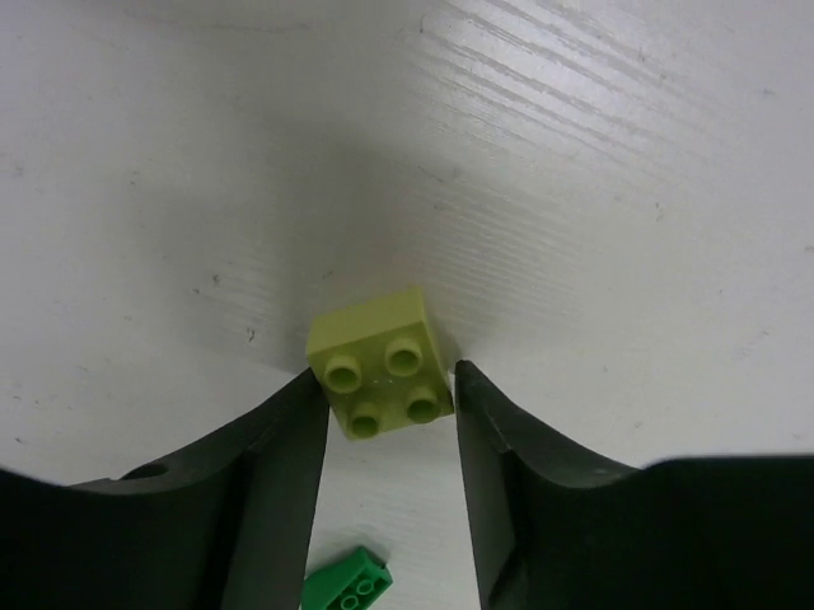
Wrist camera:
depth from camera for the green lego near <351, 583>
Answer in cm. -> The depth is 18.7 centimetres.
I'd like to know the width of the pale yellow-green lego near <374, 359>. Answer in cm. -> About 3.1 centimetres across.
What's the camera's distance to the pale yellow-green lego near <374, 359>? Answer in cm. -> It's about 12.9 centimetres away.
